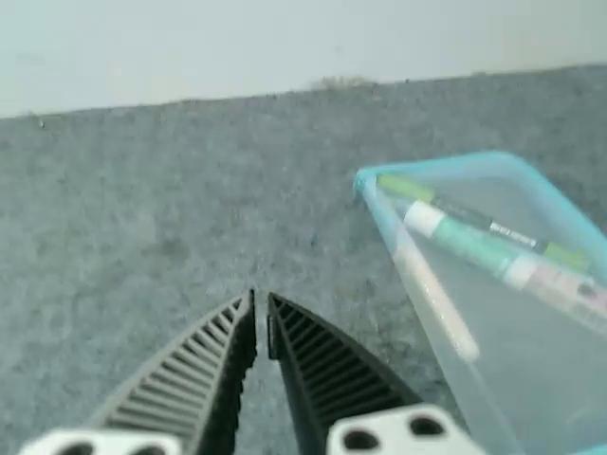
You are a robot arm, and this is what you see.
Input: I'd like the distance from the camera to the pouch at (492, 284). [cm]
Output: about 26.1 centimetres
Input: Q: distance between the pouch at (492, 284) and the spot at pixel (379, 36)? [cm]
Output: about 28.2 centimetres
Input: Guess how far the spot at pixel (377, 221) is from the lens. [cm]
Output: about 30.7 centimetres
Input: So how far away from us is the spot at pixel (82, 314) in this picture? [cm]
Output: about 26.3 centimetres
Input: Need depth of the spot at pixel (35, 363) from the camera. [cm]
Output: about 24.0 centimetres
